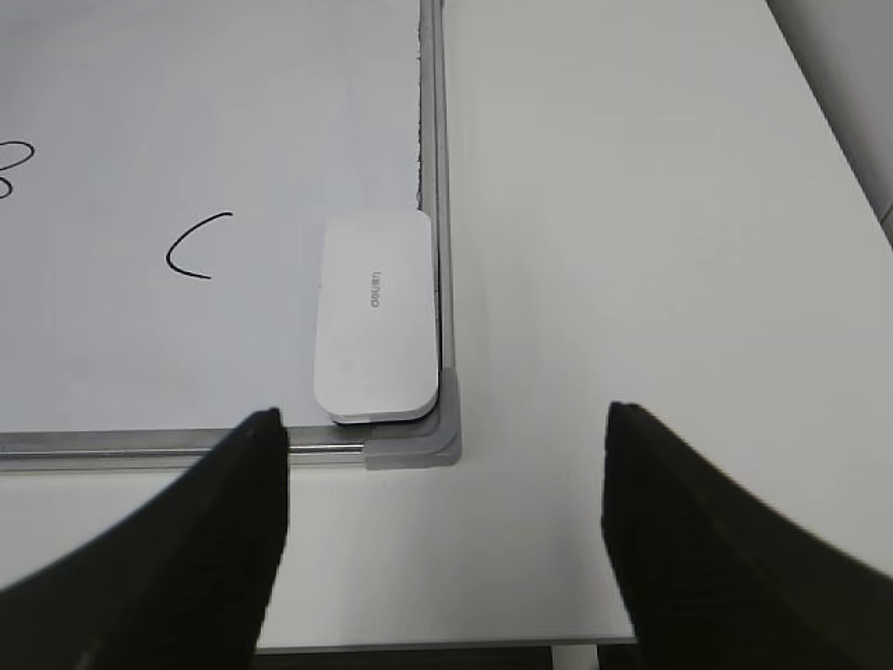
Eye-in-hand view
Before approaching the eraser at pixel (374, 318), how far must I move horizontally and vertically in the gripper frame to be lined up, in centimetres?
In the gripper's own frame, pointing the fingers straight at the eraser at pixel (374, 318) calls for a shift of 3.4 cm left and 8.9 cm down.
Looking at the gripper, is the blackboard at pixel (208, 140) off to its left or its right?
Compared with the jaws, the blackboard at pixel (208, 140) is off to the left.
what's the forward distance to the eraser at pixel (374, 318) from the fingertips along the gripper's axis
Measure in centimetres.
The remaining forward travel before the fingers are even with the eraser at pixel (374, 318) is 24.7 cm.
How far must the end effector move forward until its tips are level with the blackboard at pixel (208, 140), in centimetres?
The remaining forward travel before the fingers are even with the blackboard at pixel (208, 140) is 40.8 cm.
